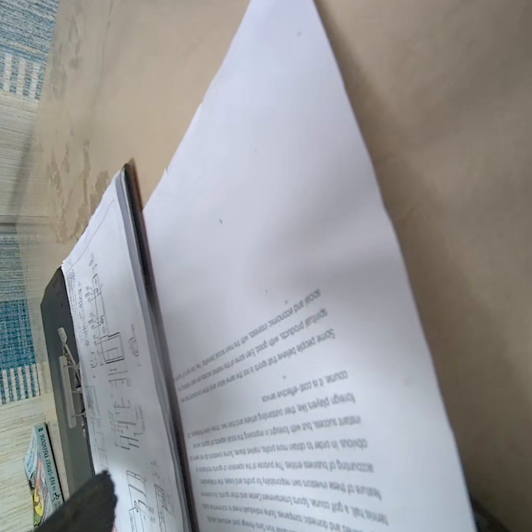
**If the spine clip at (70, 378) slid a bit leftward in the camera's view, would the room between it and the gripper become smaller or larger?
A: larger
B: smaller**
A

**From the camera's view, which side of the spine clip at (70, 378), right or left, is farther from the gripper?
A: left
B: right**
A

